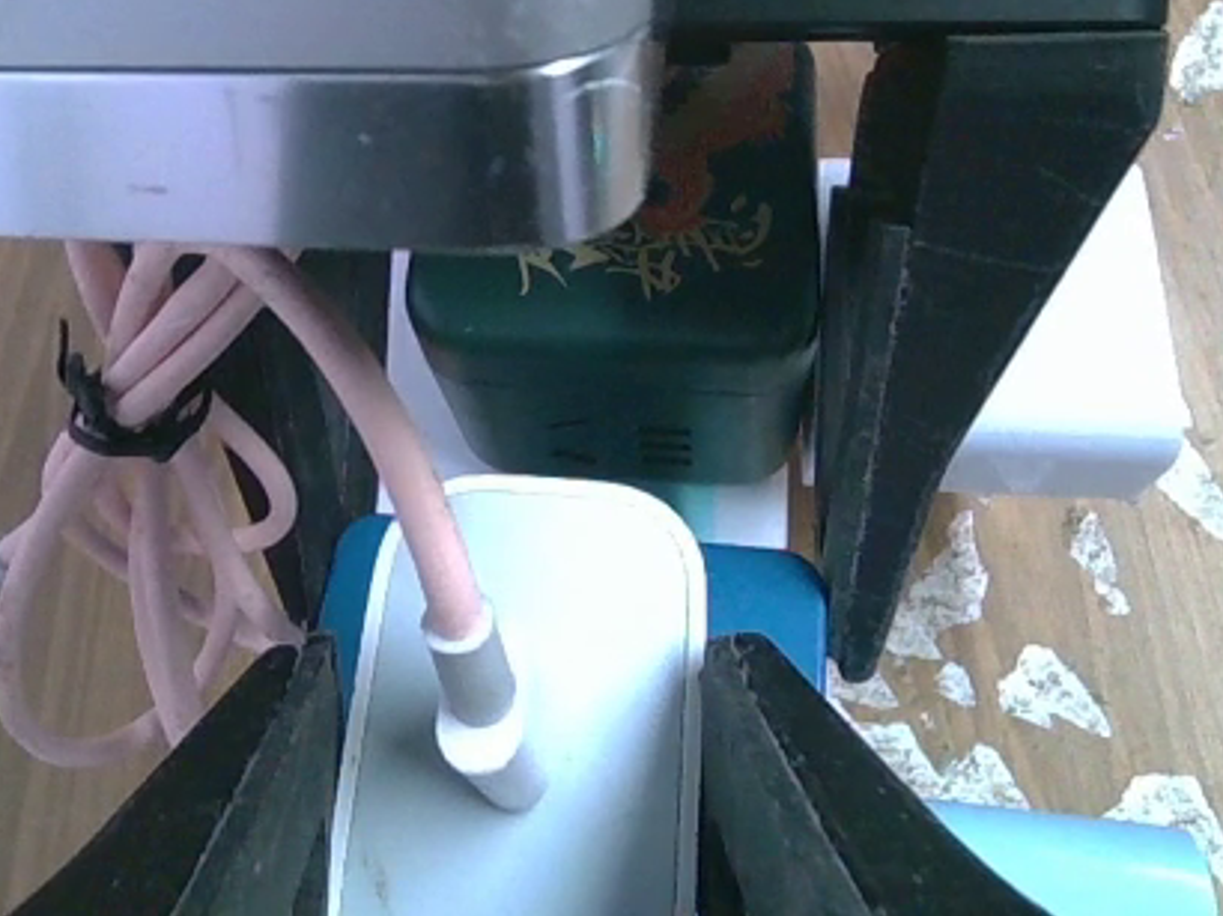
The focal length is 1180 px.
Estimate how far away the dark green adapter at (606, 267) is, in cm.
15.9
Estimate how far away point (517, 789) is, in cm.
8.2
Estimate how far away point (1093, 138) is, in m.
0.101
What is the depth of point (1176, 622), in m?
0.205
